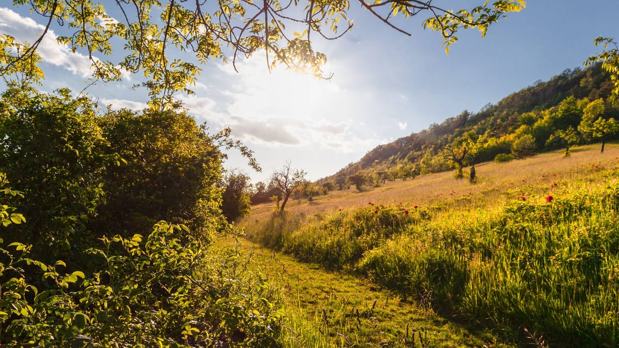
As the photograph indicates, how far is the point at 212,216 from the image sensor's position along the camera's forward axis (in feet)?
26.5

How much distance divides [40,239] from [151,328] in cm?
305

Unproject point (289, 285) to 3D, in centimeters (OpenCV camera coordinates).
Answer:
(-50, 265, 745)

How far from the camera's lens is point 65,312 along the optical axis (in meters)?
1.47

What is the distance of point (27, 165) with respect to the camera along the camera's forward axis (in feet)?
12.3

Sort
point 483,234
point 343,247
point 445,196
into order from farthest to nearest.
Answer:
point 445,196, point 343,247, point 483,234

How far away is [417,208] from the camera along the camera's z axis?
1186 centimetres

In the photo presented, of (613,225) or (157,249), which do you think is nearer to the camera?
(157,249)

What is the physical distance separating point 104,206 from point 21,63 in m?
2.65

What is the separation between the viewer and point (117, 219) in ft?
19.8

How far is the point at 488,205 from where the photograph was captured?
37.4 ft

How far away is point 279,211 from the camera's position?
858 inches

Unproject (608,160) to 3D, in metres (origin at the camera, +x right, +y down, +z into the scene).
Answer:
(14.45, -0.51, 17.26)

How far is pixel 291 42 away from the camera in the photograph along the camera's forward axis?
348 centimetres

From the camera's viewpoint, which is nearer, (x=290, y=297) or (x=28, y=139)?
(x=28, y=139)

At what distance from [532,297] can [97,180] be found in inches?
263

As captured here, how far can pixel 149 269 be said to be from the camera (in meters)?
1.99

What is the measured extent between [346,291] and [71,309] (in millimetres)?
6208

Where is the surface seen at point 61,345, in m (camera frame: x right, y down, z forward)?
(-1.17, 0.81, 1.39)

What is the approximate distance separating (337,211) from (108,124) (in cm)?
1055

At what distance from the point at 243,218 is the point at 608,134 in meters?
53.9

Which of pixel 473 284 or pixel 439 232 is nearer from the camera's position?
pixel 473 284

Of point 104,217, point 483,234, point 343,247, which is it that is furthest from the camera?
point 343,247
